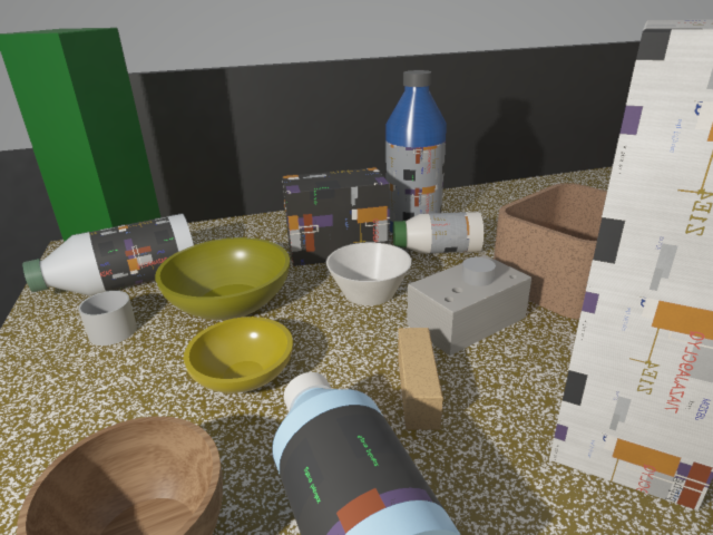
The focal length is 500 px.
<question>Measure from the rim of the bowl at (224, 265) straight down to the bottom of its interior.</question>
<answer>4cm</answer>
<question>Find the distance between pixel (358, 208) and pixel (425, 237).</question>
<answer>8cm</answer>
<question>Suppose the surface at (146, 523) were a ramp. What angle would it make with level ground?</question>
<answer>0 deg</answer>
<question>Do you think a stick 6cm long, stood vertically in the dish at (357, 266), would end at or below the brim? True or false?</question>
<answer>false</answer>
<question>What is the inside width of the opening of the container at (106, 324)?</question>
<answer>4cm</answer>
